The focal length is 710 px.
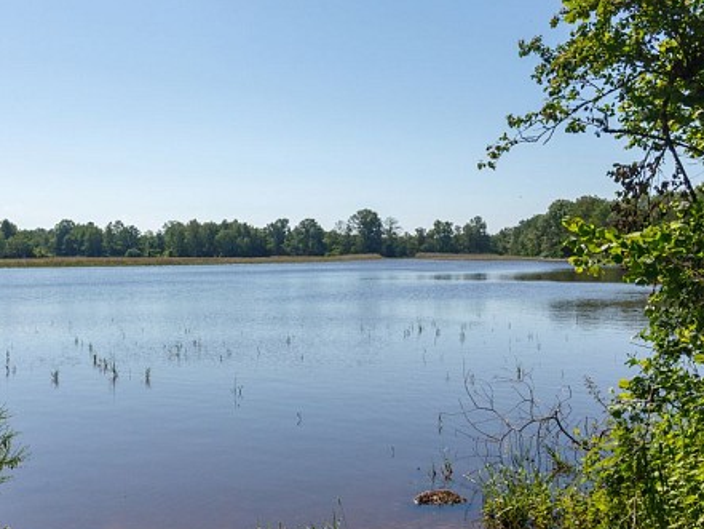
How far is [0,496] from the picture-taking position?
1460 centimetres

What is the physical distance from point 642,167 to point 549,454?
902cm

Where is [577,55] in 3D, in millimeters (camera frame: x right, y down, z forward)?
(2643, -2475, 8816)

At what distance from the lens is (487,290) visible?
7442 centimetres

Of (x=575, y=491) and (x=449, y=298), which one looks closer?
(x=575, y=491)

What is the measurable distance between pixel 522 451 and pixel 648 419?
8.29 m

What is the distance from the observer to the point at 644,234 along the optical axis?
758cm

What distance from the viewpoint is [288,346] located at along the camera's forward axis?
3542 centimetres

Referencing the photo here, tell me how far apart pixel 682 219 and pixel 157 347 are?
98.8ft

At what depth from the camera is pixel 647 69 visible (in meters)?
8.60

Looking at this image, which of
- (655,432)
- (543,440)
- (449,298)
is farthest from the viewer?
(449,298)

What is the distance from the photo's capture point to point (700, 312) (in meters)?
7.74

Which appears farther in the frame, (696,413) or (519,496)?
(519,496)

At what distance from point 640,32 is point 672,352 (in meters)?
3.53

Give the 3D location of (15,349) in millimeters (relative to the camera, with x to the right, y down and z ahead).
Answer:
(-16469, 4138, 33548)

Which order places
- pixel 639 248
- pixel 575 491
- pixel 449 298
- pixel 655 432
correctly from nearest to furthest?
pixel 639 248 < pixel 655 432 < pixel 575 491 < pixel 449 298

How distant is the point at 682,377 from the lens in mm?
8024

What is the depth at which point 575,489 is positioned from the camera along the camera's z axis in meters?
13.0

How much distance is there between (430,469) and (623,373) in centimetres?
1266

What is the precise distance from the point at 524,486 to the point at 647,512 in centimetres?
493

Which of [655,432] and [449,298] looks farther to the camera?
[449,298]

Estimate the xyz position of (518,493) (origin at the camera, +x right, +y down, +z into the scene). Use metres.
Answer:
(3.08, 4.29, 13.63)

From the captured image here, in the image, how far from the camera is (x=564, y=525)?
12.3 meters
